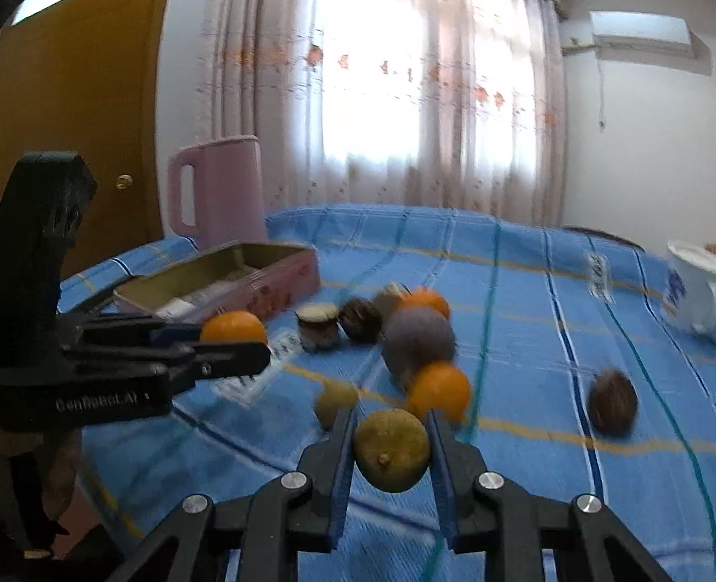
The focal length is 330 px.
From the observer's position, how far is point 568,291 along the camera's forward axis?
357 millimetres

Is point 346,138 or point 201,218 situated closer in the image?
point 201,218

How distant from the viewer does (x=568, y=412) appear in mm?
168

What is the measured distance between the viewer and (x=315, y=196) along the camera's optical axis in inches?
49.22

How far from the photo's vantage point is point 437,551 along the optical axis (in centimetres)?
10.1

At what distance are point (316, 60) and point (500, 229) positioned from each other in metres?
1.076

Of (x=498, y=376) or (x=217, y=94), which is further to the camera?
(x=217, y=94)

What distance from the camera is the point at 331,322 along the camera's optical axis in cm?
25.0

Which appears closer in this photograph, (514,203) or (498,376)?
(498,376)

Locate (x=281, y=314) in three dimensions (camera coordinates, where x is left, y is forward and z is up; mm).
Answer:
(76, 321, -22)

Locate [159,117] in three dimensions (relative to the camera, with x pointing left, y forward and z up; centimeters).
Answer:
(74.0, 93.1, 65.9)

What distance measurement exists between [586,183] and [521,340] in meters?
2.510

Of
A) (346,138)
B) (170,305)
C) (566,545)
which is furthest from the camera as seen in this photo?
(346,138)

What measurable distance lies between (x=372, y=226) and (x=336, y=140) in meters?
0.867

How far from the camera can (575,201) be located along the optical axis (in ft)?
6.873

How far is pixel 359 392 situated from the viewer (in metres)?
0.205

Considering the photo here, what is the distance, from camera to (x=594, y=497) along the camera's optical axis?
5.0 cm

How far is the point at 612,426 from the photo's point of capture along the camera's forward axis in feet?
0.458

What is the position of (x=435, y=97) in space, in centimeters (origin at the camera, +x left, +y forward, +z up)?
(-33.6, 132.8, 92.3)

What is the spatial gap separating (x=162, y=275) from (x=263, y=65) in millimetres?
1055

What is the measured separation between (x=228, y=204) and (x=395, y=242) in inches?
11.78

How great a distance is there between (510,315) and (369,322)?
14.9cm

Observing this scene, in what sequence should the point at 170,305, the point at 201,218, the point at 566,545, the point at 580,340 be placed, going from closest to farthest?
the point at 566,545
the point at 580,340
the point at 170,305
the point at 201,218
